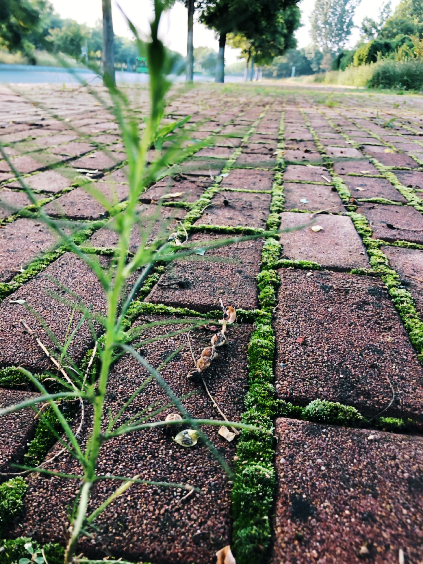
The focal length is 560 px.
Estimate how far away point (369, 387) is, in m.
0.378
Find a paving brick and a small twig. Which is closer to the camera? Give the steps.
Paving brick: pixel (211, 277), depth ≈ 52.2 cm
Small twig: pixel (219, 408), depth ≈ 35.6 cm
Depths: 35.6 < 52.2
Closer to the camera: small twig
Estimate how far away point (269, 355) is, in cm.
40.7
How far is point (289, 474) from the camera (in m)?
0.312
